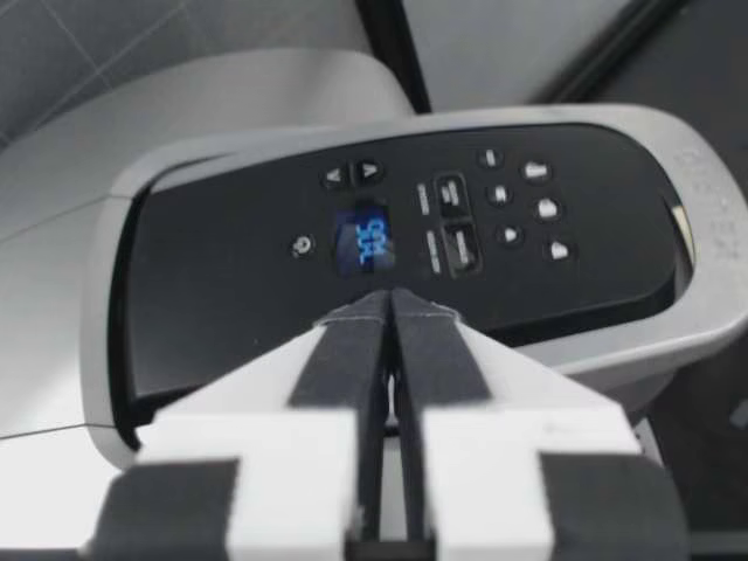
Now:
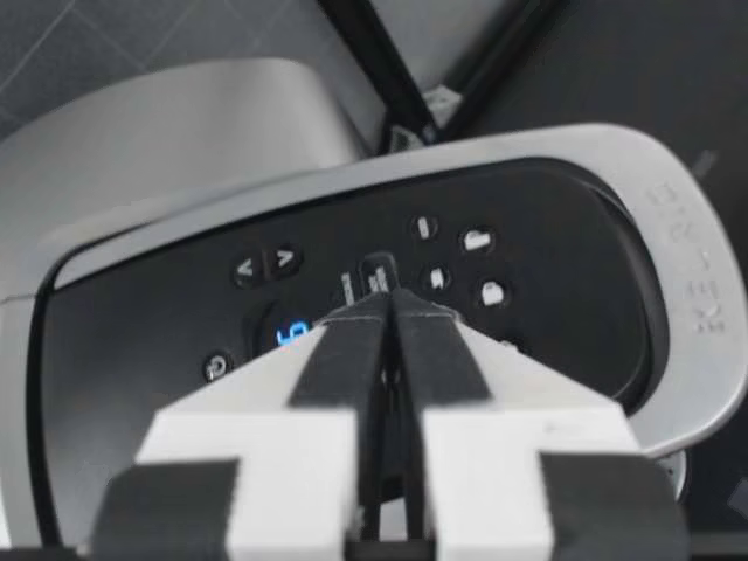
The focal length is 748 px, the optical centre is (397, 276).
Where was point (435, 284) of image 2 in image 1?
[499, 198]
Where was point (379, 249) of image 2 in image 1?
[451, 169]
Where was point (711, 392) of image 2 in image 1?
[730, 301]
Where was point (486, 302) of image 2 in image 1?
[542, 214]
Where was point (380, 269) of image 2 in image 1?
[452, 184]
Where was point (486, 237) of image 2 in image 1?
[544, 169]
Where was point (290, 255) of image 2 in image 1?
[374, 168]
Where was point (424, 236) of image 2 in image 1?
[491, 164]
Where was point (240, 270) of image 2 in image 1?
[329, 177]
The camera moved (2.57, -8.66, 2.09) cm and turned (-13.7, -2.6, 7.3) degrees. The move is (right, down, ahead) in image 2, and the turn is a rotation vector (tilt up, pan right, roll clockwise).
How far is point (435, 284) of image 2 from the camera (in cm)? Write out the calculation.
Same point in image 1: (499, 198)
Lens distortion: small
Without the rotation = (499, 198) rotated by (13.7, 2.6, -7.3) degrees = (517, -8)
Disparity in y = -8 - 284 = -292 px
Pixels from centre = -8 - 276 = -284 px
Depth = (focal length * move down - pixels from centre * move ahead) / disparity = (748 * (-8.66) - (-284) * 2.09) / (-292) = (-6477.68 - (-593.56)) / (-292) = -5884.12 / (-292) = 20.2 cm
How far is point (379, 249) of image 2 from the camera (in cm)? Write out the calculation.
Same point in image 1: (451, 169)
Lens distortion: small
Without the rotation = (451, 169) rotated by (13.7, 2.6, -7.3) degrees = (463, -33)
Disparity in y = -33 - 249 = -282 px
Pixels from centre = -33 - 276 = -309 px
Depth = (focal length * move down - pixels from centre * move ahead) / disparity = (748 * (-8.66) - (-309) * 2.09) / (-282) = (-6477.68 - (-645.81)) / (-282) = -5831.87 / (-282) = 20.7 cm
